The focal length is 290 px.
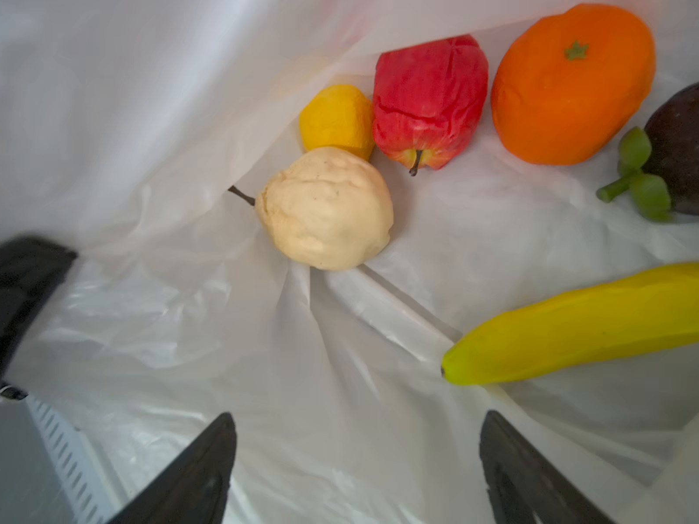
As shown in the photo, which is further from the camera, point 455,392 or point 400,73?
point 455,392

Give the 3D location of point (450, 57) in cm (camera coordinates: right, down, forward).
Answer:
(5.2, -9.8, 14.8)

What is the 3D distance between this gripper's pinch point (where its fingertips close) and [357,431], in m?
0.109

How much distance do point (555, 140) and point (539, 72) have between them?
0.032 m

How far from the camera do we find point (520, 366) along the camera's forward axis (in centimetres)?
14.9

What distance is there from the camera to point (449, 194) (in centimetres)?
19.6

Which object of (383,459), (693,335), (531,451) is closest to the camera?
(531,451)

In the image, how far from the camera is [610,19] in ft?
0.431

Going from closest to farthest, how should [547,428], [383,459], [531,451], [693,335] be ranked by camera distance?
[531,451] → [693,335] → [547,428] → [383,459]

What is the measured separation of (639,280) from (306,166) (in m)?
0.179

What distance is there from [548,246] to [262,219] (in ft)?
0.566

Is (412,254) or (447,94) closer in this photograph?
(447,94)

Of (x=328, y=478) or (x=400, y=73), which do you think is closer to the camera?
(x=400, y=73)

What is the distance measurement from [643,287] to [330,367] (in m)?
0.176

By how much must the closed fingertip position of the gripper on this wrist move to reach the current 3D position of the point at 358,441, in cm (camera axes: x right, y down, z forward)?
(0.4, 5.8, 9.4)

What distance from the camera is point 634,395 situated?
14.5 centimetres

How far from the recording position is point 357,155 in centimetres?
19.2

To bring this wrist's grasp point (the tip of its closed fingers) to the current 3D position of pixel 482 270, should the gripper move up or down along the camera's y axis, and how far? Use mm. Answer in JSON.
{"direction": "up", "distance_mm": 45}

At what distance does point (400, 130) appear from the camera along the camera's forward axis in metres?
0.160

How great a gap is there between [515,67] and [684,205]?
0.100 m

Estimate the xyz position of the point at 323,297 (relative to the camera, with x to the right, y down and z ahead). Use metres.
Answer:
(-0.018, 0.024, 0.216)

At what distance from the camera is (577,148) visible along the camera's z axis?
0.141m

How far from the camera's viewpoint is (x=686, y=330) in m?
0.126

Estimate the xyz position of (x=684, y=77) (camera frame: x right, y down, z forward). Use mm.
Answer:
(190, -98, 158)

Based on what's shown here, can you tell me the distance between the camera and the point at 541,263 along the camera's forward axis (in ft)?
0.558

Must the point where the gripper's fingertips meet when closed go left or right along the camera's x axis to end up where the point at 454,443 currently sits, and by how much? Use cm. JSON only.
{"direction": "right", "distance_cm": 6.0}

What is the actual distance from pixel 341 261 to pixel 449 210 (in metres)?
0.082
